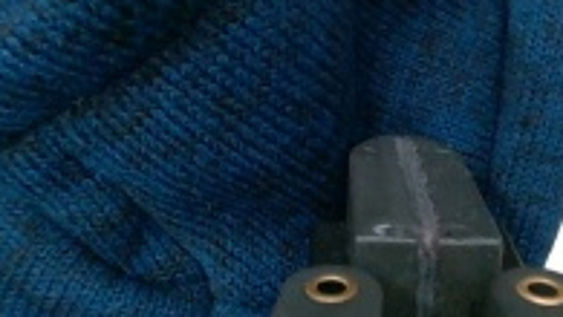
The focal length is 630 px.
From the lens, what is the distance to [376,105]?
0.111m

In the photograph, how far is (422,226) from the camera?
76 millimetres

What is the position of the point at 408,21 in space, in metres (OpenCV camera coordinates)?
(0.025, -0.027, 0.122)

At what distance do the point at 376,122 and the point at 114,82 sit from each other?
45mm

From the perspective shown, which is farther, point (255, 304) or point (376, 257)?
point (255, 304)

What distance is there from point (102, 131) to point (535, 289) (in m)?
0.072

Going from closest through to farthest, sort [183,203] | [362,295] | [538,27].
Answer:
[362,295] < [538,27] < [183,203]

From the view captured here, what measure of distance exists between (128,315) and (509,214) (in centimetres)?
6.0

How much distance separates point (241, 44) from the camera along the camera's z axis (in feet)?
0.337

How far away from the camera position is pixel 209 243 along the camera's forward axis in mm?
97

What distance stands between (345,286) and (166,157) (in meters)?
0.048

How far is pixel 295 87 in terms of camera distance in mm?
108

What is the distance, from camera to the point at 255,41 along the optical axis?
0.338 feet

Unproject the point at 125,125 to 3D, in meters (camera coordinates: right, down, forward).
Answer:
(-0.026, -0.006, 0.107)

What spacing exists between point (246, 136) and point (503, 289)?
5.4 centimetres

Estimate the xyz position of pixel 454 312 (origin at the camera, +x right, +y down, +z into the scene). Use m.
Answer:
(0.021, 0.019, 0.075)

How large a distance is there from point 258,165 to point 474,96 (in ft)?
0.126

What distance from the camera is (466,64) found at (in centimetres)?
10.0

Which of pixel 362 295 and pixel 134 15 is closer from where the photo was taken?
pixel 362 295

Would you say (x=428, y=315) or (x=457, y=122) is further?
(x=457, y=122)

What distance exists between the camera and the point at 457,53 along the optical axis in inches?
4.03

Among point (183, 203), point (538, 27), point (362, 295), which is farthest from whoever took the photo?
point (183, 203)

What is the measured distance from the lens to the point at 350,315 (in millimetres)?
66
